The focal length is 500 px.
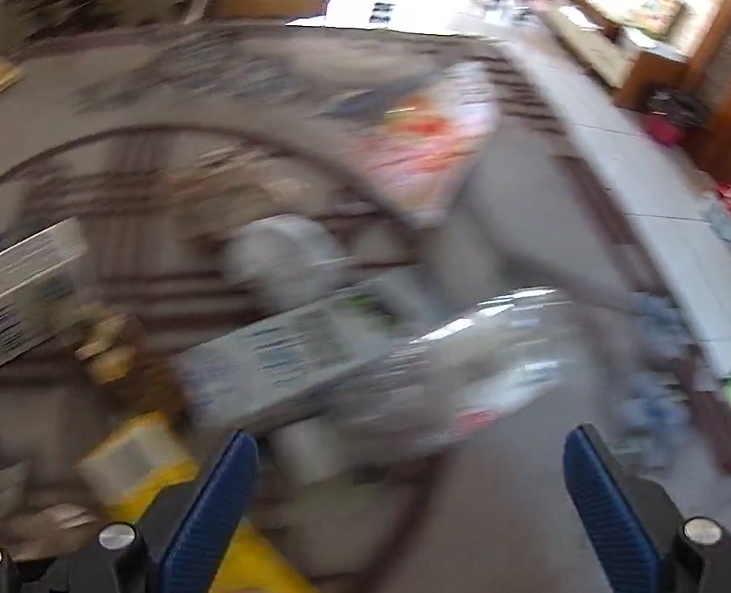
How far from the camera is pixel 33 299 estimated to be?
24.9 centimetres

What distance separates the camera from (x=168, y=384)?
10.11 inches

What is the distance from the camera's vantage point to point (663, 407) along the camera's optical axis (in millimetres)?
316

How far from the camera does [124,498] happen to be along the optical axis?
0.589 feet

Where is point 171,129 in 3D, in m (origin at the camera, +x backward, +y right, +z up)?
(-0.415, -0.179, 0.150)

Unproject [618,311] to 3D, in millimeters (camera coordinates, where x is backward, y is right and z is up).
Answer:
(-366, 202, -12)

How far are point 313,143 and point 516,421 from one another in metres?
0.288

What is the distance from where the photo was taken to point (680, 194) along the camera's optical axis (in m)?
1.910

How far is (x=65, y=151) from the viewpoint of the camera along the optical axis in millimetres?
381

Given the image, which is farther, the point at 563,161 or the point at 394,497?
the point at 563,161

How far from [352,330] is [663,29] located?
3.032 metres

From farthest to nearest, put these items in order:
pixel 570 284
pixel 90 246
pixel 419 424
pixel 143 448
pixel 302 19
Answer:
pixel 302 19, pixel 570 284, pixel 90 246, pixel 419 424, pixel 143 448

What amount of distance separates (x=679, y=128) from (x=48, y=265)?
2655 mm

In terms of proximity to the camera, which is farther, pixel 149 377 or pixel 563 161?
pixel 563 161

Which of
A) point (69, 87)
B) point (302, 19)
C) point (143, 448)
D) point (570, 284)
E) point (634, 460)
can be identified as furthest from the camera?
point (302, 19)

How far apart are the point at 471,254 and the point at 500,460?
0.531ft

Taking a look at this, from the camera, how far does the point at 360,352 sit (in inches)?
10.45

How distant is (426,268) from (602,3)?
9.905 ft

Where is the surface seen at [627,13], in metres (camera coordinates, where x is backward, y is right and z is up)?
(-2.384, 1.542, 1.743)

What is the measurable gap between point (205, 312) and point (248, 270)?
2.25 inches

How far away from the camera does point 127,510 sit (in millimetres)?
177

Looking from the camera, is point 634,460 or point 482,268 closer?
point 634,460

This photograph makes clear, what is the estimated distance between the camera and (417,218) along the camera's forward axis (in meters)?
0.379
